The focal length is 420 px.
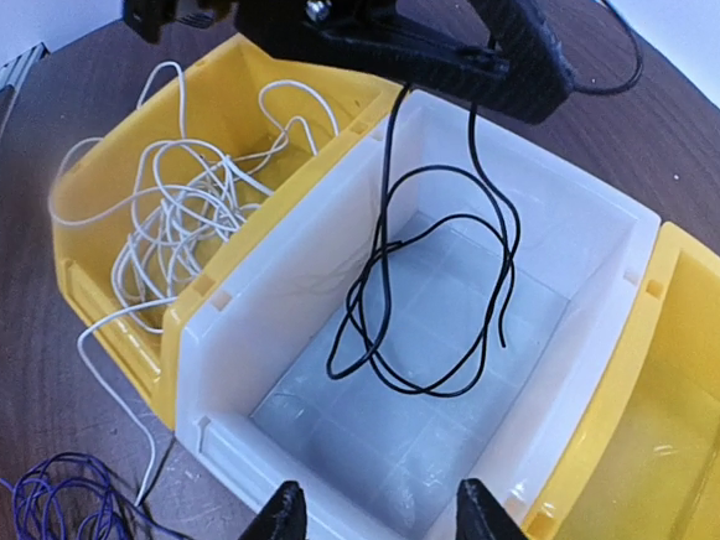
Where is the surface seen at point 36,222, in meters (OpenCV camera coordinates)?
(-0.259, -0.039, 0.267)

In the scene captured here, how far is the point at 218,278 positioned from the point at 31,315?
0.201 metres

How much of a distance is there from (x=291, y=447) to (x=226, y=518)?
4.9cm

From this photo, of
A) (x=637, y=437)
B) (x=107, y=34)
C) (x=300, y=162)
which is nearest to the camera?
(x=637, y=437)

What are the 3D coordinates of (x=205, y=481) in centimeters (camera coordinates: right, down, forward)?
(-7.6, 10.2, 17.7)

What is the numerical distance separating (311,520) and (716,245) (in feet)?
0.960

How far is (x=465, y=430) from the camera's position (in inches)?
7.05

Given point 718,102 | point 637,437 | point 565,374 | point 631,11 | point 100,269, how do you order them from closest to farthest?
point 565,374 → point 637,437 → point 100,269 → point 718,102 → point 631,11

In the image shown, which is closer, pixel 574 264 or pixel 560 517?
pixel 560 517

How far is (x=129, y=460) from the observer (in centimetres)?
18.2

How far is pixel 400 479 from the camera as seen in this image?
17.1cm

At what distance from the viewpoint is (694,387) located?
172mm

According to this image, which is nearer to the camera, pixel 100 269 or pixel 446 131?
pixel 446 131

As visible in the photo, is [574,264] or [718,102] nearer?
[574,264]

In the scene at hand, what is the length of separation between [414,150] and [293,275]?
3.10 inches

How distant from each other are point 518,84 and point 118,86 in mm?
399

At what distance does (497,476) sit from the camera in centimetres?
11.8

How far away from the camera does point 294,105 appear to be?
21.0 centimetres

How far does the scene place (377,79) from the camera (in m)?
0.182

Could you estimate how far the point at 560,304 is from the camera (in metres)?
0.203

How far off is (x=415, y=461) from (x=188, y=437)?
0.099 metres

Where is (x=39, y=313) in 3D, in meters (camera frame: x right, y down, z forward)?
(-0.218, 0.029, 0.227)

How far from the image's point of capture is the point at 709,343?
0.484 ft
